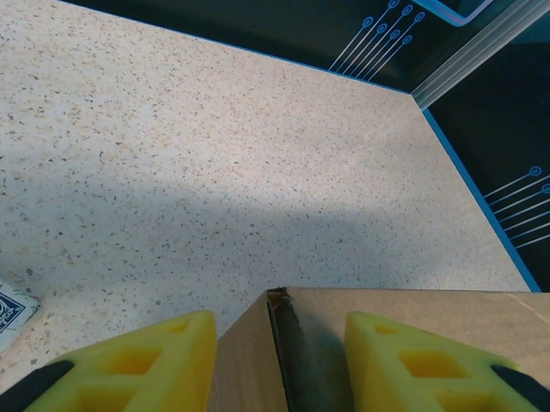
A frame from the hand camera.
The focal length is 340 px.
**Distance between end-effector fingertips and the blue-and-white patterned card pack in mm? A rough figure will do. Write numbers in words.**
One hundred sixty-two millimetres.

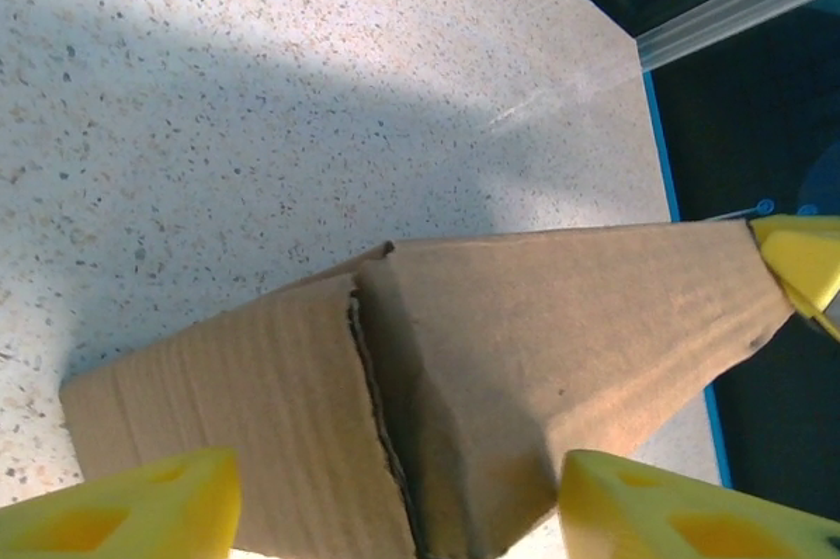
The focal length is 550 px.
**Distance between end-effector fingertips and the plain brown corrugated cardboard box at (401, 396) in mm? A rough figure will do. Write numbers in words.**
Seventeen millimetres.

